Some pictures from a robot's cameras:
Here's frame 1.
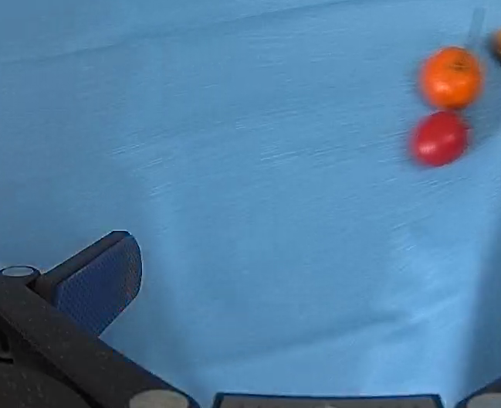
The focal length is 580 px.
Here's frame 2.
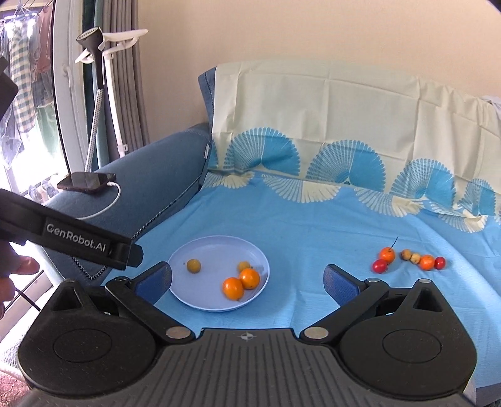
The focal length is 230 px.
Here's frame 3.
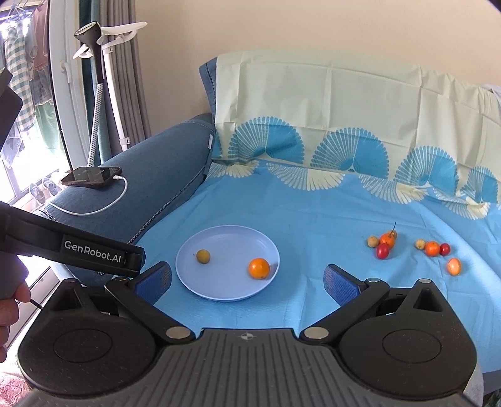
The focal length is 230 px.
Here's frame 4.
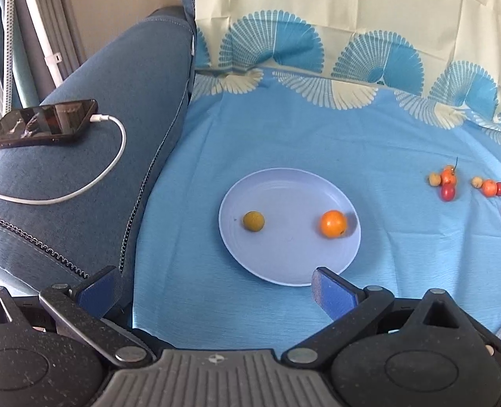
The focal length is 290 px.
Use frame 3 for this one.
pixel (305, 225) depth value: 528 millimeters
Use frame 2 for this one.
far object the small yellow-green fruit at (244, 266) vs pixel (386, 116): pixel (386, 116)
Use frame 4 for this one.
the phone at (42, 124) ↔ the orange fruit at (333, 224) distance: 378 millimeters
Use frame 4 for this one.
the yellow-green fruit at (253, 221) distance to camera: 376 millimeters
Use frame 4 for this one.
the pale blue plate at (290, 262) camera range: 356 millimeters
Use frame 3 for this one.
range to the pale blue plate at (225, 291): 376 millimeters
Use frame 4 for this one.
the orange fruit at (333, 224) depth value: 366 millimeters
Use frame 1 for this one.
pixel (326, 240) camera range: 291 millimeters
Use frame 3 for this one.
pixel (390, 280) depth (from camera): 365 millimeters
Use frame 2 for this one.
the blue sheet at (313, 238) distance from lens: 519 millimeters
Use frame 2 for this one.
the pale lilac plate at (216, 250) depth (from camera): 472 millimeters
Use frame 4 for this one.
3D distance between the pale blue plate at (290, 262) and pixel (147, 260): 171 millimeters
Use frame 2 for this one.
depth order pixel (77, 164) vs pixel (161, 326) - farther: pixel (77, 164)
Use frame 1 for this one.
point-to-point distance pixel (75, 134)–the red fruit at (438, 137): 205 millimeters
